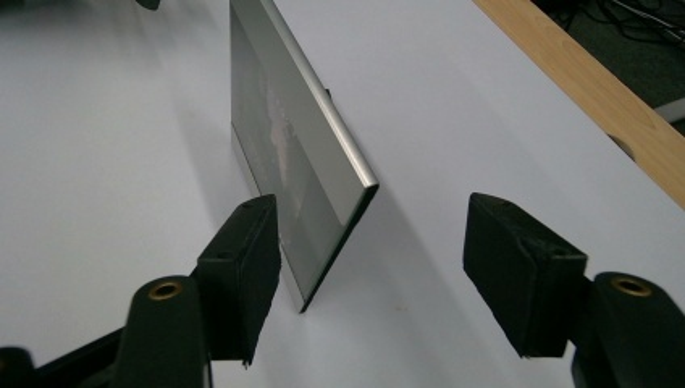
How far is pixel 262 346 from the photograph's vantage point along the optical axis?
23.0 centimetres

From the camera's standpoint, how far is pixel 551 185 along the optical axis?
0.966 ft

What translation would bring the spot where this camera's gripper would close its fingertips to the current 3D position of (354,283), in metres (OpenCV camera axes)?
(0.001, 0.055, 0.138)

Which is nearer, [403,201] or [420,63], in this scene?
[403,201]

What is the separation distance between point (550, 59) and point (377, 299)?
329 mm

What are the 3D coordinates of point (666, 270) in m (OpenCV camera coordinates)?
(0.250, 0.058, 0.268)

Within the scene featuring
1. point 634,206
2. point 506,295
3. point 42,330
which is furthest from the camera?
point 634,206

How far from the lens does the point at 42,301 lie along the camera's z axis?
0.237 meters

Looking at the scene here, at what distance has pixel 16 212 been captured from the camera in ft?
0.868

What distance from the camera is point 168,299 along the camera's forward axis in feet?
0.209

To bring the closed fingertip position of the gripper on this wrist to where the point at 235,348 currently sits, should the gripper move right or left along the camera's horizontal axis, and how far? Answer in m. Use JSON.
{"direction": "left", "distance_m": 0.031}

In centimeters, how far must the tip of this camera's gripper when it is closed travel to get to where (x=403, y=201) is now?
17.3

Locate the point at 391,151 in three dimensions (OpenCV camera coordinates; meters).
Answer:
(0.043, -0.038, 0.301)

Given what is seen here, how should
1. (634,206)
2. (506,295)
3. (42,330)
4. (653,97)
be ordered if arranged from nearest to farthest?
1. (506,295)
2. (42,330)
3. (634,206)
4. (653,97)

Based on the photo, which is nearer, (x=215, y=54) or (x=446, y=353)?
(x=446, y=353)

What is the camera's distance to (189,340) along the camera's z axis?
0.179 ft

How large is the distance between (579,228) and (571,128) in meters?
0.101

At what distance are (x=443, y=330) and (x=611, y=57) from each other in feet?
5.411

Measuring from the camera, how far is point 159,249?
256mm

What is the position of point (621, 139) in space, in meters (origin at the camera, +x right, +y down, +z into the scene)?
(0.269, -0.053, 0.334)

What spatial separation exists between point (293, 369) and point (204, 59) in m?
0.290

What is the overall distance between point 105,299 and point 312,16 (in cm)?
32.2

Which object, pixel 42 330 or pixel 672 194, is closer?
pixel 42 330

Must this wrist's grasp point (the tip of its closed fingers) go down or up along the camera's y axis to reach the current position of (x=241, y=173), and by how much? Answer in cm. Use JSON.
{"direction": "up", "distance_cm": 2.6}

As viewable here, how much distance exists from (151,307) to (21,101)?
369 millimetres

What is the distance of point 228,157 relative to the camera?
29.3cm

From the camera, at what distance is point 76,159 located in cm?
28.8
